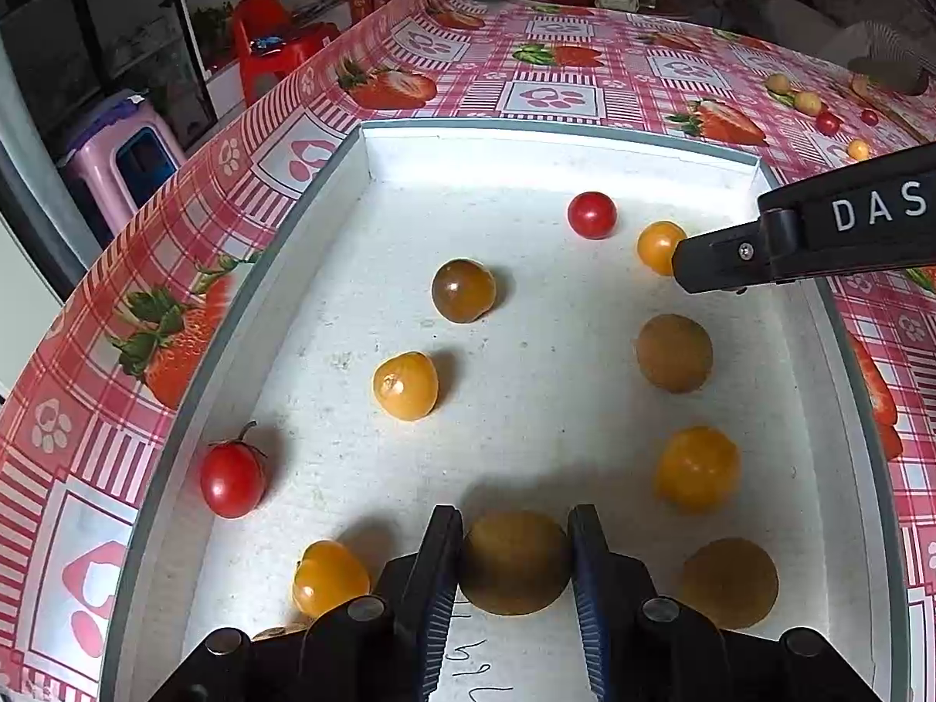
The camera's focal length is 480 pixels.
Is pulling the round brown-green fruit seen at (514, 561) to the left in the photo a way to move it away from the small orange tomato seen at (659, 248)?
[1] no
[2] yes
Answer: 2
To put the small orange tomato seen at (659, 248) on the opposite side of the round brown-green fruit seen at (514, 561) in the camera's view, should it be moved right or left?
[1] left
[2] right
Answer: 1
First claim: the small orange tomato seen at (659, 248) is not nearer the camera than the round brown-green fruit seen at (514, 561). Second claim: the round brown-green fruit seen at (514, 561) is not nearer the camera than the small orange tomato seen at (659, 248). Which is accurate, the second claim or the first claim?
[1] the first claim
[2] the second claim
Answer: 1
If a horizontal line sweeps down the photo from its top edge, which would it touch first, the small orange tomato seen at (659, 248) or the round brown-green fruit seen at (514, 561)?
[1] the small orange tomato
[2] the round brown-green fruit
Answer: 1
